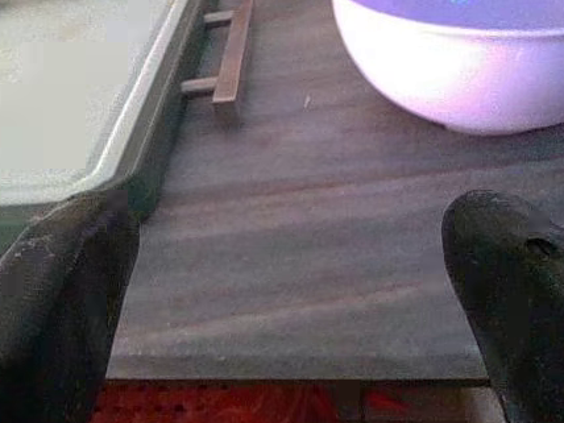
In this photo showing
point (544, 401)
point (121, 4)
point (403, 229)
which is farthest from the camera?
point (121, 4)

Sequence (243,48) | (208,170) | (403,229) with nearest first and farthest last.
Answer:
(403,229) → (208,170) → (243,48)

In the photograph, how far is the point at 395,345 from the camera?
0.155 meters

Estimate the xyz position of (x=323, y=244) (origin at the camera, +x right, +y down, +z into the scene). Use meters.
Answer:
(0.014, 0.012, 0.186)

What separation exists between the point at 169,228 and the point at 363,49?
99 mm

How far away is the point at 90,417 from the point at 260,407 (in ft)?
1.172

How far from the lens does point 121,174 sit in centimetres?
19.2

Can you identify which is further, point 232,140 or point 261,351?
point 232,140

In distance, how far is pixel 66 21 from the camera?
330 mm

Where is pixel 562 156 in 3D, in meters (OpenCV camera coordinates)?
(0.107, -0.021, 0.205)

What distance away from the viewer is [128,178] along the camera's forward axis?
191mm

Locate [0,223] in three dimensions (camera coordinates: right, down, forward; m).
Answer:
(-0.100, 0.004, 0.184)

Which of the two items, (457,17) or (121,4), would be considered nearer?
(457,17)

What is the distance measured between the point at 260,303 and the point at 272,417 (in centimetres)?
28.3

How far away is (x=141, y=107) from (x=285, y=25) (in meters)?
0.135

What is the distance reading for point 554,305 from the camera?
7.0cm

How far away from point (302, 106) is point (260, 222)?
0.080 m

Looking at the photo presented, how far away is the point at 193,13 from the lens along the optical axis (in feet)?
1.023

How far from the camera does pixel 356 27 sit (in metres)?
0.190

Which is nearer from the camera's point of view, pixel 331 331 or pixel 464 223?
pixel 464 223

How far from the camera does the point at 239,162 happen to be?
8.90 inches

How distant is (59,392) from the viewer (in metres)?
0.065

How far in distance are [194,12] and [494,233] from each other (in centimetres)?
27.6
